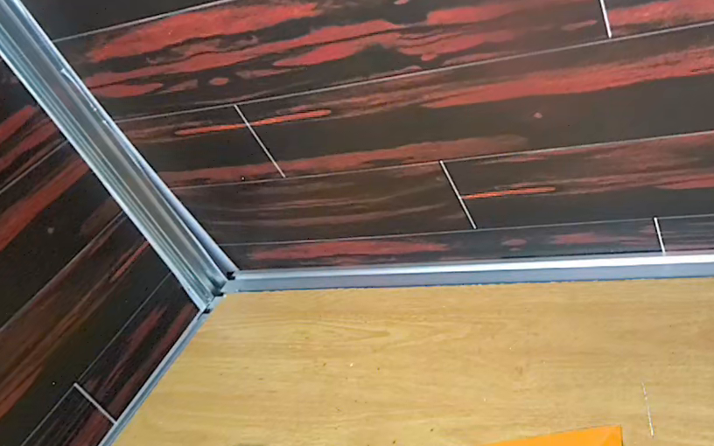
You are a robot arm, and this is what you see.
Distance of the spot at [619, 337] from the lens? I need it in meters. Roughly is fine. Its depth is about 0.57 m.
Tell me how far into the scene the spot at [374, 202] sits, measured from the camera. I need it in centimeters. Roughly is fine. It's about 77 cm away.
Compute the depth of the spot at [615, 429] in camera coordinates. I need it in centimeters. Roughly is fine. It's about 51 cm away.
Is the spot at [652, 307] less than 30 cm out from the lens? no
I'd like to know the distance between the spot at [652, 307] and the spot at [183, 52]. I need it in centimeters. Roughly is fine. Straight line: 59 cm.
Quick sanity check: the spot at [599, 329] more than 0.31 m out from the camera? yes
